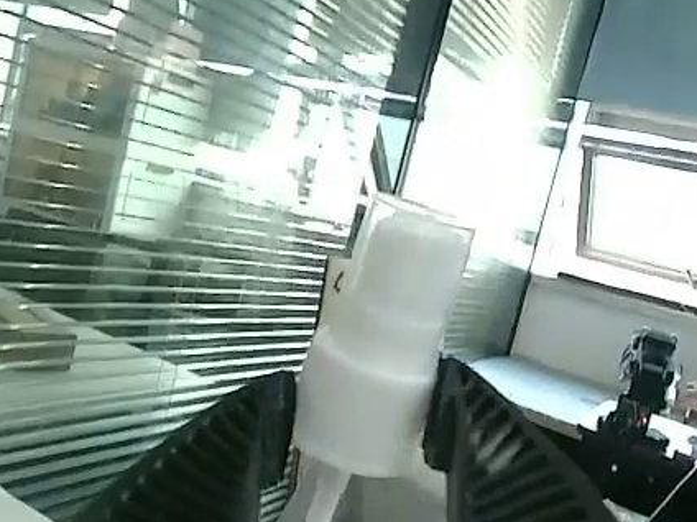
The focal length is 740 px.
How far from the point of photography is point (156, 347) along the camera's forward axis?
3.147ft

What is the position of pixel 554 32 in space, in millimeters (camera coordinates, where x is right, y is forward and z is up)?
(418, 1490, 464)

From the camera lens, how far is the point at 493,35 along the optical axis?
1.32 meters

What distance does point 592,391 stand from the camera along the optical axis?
5.077ft

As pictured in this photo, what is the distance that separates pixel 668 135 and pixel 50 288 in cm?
125.0

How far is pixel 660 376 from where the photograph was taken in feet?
3.04

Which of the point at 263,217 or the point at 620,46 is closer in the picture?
the point at 263,217

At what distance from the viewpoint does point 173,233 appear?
93.0 centimetres

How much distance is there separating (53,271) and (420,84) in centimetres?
65.4

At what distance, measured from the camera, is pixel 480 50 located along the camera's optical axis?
51.43 inches

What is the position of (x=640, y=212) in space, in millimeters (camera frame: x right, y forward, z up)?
(650, 1626, 108)

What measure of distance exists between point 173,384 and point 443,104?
0.64 meters

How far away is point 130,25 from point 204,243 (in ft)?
0.93

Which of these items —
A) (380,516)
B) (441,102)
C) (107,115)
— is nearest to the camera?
(380,516)

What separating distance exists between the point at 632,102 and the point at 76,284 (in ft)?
3.97

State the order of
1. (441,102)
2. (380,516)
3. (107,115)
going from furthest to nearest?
(441,102), (107,115), (380,516)

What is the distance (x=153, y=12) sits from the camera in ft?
2.72

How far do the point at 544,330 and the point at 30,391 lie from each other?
3.997ft

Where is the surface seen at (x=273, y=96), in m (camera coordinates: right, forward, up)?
(-0.099, 0.991, 0.219)

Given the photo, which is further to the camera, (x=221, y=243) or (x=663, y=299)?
(x=663, y=299)

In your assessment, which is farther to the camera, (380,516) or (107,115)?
(107,115)

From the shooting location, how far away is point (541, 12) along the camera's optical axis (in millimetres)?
1429

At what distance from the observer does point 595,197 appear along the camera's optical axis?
1677 millimetres
